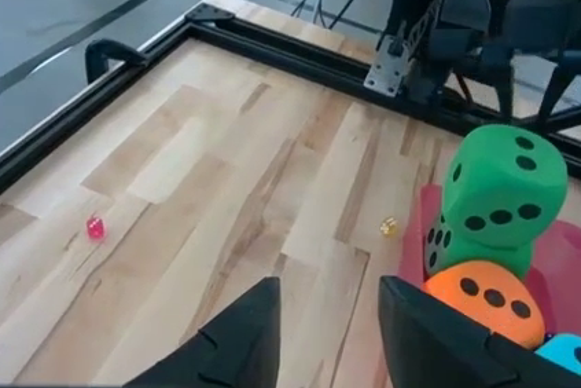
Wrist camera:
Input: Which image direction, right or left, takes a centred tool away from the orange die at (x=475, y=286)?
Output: Left
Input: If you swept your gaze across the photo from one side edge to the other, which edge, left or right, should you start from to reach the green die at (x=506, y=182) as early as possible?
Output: Right
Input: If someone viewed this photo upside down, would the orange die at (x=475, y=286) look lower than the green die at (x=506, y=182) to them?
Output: No
